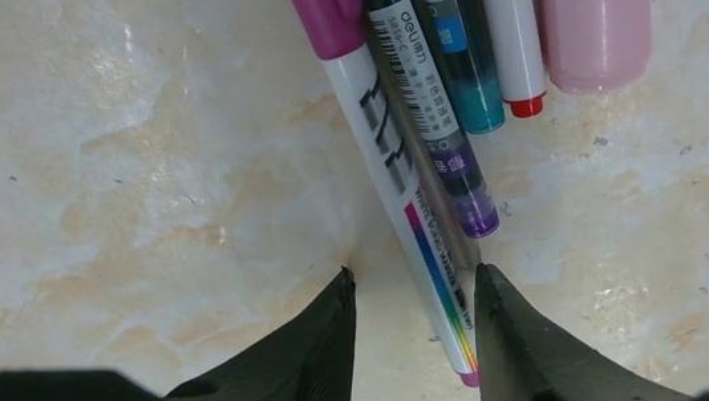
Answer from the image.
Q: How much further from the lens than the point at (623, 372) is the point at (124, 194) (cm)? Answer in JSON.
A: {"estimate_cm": 6.2}
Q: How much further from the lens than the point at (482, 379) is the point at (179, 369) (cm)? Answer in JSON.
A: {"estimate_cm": 4.3}
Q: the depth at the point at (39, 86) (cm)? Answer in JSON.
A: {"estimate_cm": 13.0}
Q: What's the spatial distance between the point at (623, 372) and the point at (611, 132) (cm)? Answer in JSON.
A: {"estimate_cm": 6.9}
